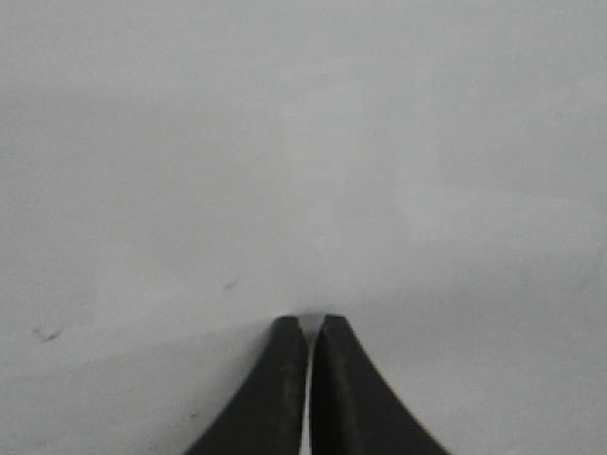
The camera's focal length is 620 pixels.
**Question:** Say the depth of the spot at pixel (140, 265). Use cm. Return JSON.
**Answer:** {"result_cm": 9.8}

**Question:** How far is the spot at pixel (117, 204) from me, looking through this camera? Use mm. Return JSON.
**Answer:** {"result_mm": 94}

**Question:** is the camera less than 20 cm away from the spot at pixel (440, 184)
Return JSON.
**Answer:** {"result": true}

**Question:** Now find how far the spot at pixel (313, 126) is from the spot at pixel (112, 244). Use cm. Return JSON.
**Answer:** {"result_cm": 3.7}

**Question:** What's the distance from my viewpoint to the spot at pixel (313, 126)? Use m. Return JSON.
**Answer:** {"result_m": 0.101}

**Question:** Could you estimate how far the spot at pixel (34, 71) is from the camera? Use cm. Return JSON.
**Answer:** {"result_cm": 8.4}

